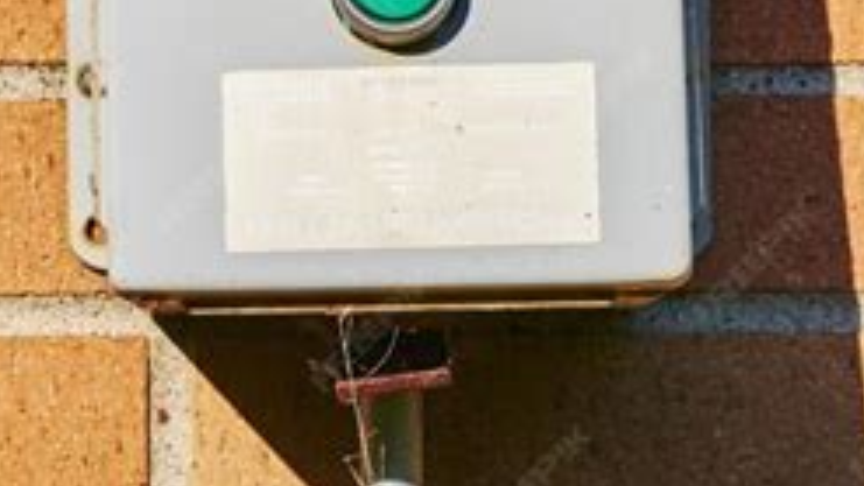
Query: How long is the white label from one end to the other?
Result: 9.9 cm
